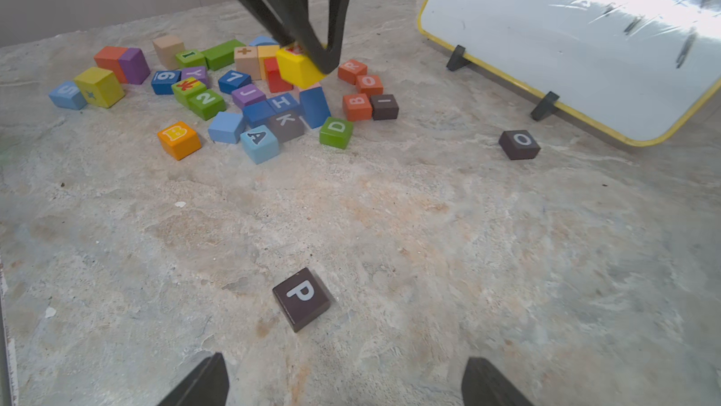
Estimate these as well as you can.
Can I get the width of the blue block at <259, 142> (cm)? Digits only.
3.4
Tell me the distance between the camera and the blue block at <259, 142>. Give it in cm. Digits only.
31.2
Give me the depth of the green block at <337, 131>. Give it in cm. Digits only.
33.6
